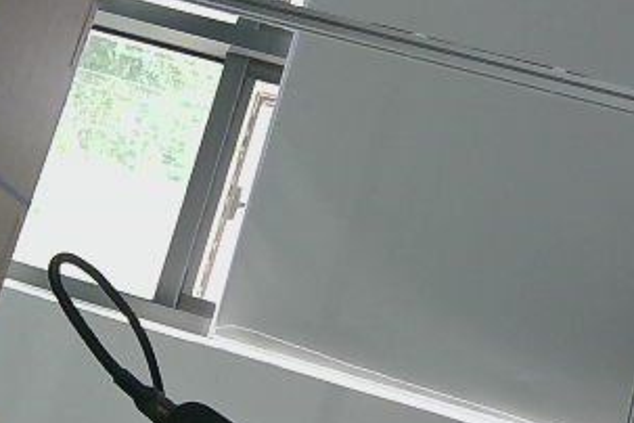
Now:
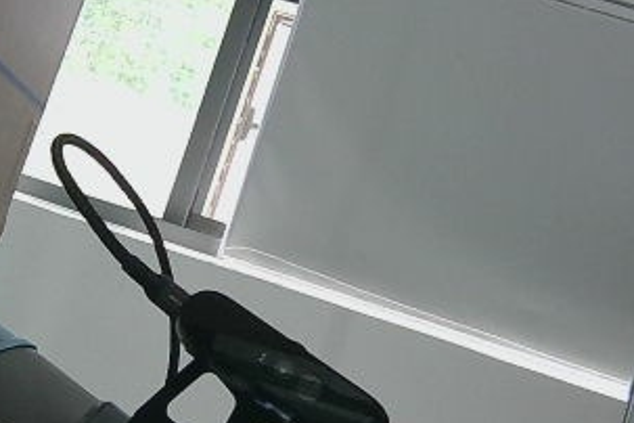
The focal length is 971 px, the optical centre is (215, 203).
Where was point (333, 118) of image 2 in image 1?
[318, 196]
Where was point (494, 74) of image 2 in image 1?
[473, 148]
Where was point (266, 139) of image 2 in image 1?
[253, 219]
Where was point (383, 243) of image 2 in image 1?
[372, 319]
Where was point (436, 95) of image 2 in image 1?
[417, 170]
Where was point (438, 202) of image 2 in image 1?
[424, 275]
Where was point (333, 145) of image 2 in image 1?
[319, 222]
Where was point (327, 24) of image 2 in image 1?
[307, 109]
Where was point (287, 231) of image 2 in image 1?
[276, 309]
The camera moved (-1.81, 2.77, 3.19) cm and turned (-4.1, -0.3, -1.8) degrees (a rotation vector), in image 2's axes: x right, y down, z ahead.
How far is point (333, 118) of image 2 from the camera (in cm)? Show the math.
In image 1: (318, 196)
Lens distortion: small
With the camera's turn undone = (318, 196) rotated by (4.1, 0.3, 1.8) degrees = (325, 130)
Disparity in y = 130 - 118 = 12 px
Pixels from centre = 130 - 203 = -73 px
Depth = (focal length * move down - pixels from centre * move ahead) / disparity = (971 * 2.77 - (-73) * 3.19) / 12 = (2689.67 - (-232.87)) / 12 = 2922.54 / 12 = 243.5 cm
